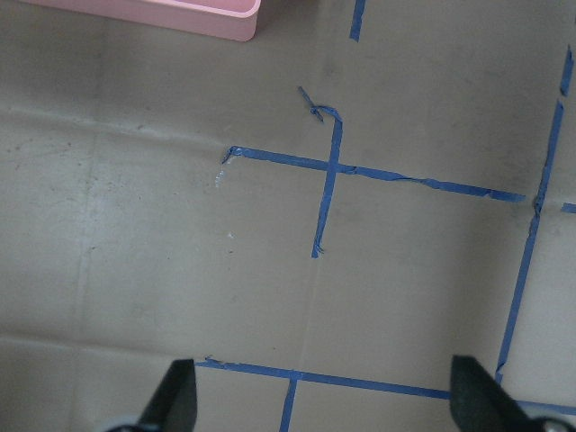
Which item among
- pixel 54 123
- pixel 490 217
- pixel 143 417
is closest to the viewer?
pixel 143 417

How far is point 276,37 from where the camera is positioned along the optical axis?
1.438ft

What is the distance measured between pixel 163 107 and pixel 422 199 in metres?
0.30

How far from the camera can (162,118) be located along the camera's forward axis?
1.452 feet

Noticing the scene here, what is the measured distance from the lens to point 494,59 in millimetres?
452

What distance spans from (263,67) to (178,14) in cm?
10.4

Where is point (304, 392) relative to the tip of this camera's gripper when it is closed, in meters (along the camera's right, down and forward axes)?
(0.005, 0.148, 0.327)

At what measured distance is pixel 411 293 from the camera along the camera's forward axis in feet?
1.57

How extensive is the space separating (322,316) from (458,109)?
10.80 inches

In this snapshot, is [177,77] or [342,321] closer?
[177,77]

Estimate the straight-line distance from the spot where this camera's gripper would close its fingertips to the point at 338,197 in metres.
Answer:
0.32

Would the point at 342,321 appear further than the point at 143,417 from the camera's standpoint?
Yes

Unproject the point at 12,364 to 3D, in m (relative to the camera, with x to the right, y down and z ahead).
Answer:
(-0.311, 0.166, 0.466)

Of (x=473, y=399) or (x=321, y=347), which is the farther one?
(x=321, y=347)

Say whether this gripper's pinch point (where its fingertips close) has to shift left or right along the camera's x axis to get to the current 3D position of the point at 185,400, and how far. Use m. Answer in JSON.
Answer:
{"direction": "left", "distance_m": 0.045}

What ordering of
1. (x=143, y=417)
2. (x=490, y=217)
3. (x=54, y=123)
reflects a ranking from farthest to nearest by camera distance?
(x=490, y=217) → (x=54, y=123) → (x=143, y=417)

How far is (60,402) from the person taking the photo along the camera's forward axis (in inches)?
18.67

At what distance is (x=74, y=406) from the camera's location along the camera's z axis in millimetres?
476

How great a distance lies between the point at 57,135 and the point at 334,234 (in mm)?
314

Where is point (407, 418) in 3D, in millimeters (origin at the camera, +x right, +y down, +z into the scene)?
(139, 240, 497)

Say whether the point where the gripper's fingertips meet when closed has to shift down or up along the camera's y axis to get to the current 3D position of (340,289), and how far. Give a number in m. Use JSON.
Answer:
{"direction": "down", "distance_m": 0.026}

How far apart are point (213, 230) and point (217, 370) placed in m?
0.16

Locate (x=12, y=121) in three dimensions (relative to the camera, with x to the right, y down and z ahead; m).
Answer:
(-0.290, -0.098, 0.435)

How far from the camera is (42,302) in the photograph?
460mm

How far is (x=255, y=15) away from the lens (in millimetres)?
352

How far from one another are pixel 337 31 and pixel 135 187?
0.890 ft

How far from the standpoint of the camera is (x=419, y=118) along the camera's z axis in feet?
1.50
